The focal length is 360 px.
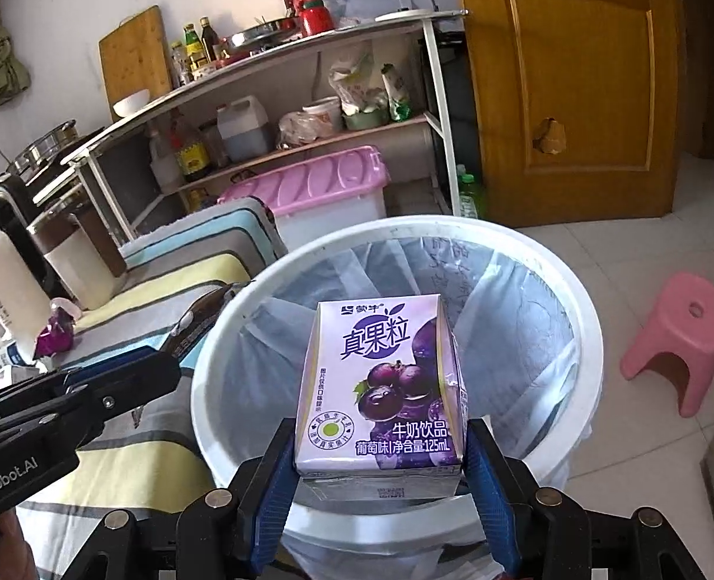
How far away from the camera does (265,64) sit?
801 mm

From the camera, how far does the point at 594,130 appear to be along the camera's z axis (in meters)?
0.899

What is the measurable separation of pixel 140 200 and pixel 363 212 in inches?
32.50

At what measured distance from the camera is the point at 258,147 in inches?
45.18

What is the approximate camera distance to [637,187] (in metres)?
0.991

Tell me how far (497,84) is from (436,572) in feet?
3.626

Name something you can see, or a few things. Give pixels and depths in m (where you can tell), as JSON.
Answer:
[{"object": "purple grape milk carton", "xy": [383, 384], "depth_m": 0.113}, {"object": "bin", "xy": [571, 296], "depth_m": 0.181}, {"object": "purple wrapper", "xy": [56, 334]}, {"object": "pink stool", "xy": [683, 337], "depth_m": 0.481}]

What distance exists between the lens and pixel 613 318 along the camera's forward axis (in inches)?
29.90

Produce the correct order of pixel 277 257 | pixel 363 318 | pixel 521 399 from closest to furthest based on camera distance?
pixel 363 318 < pixel 521 399 < pixel 277 257

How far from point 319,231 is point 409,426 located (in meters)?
0.880

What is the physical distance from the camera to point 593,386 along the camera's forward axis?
133mm

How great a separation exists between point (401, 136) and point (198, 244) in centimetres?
103.6

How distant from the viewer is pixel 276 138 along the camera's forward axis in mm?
1186

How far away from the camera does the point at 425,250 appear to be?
295mm

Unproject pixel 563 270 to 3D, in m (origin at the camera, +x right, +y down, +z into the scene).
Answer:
(0.127, -0.016, 0.197)

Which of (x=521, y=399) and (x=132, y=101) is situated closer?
(x=521, y=399)

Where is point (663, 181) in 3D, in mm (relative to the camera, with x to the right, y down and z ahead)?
(1127, -463, 953)

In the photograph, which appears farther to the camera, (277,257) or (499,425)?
(277,257)
